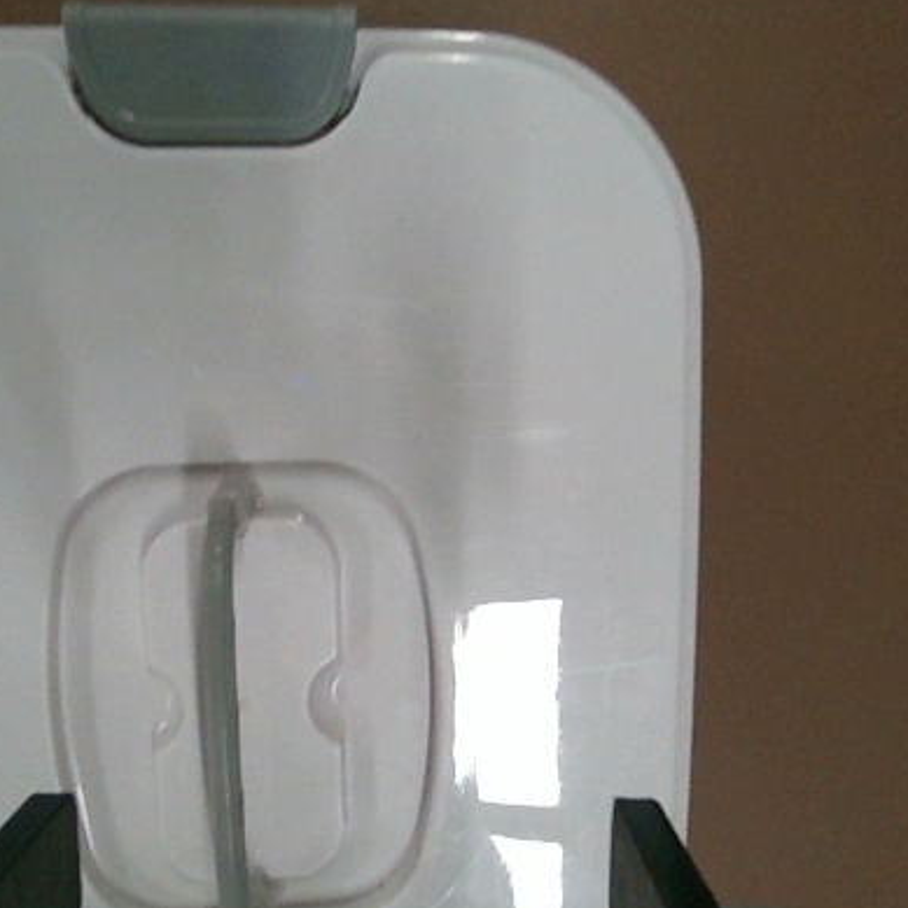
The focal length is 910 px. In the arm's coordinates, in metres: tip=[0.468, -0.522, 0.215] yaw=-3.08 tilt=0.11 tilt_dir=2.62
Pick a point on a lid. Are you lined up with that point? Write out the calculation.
Lid: at (232, 493)
Spot straight below the gripper: (337, 701)
Gap right in the picture ≈ -0.025 m
Gap up in the picture ≈ 0.056 m
Picture right, in the arm's axes = (cos(yaw), sin(yaw)) = (cos(-3.08), sin(-3.08)) = (-0.998, -0.062)
Picture up, in the arm's axes = (-sin(yaw), cos(yaw)) = (0.062, -0.998)
Move = gap right × picture right + gap up × picture up = -0.025 × (-0.998, -0.062) + 0.056 × (0.062, -0.998) = (0.028, -0.054) m
New position = tip + move = (0.468, -0.522) + (0.028, -0.054) = (0.496, -0.576) m
Distance to move = √(0.028² + (-0.054)²) = 0.061 m
Lined up (within 0.02 m)? 0.061 ≥ 0.02, so no
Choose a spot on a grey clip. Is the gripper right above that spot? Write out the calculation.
Grey clip: at (164, 73)
Spot straight below the gripper: (337, 701)
Gap right in the picture ≈ -0.034 m
Gap up in the picture ≈ 0.151 m
Picture right, in the arm's axes = (cos(yaw), sin(yaw)) = (cos(-3.08), sin(-3.08)) = (-0.998, -0.062)
Picture up, in the arm's axes = (-sin(yaw), cos(yaw)) = (0.062, -0.998)
Move = gap right × picture right + gap up × picture up = -0.034 × (-0.998, -0.062) + 0.151 × (0.062, -0.998) = (0.043, -0.149) m
New position = tip + move = (0.468, -0.522) + (0.043, -0.149) = (0.511, -0.671) m
Distance to move = √(0.043² + (-0.149)²) = 0.155 m
Lined up (within 0.02 m)? 0.155 ≥ 0.02, so no
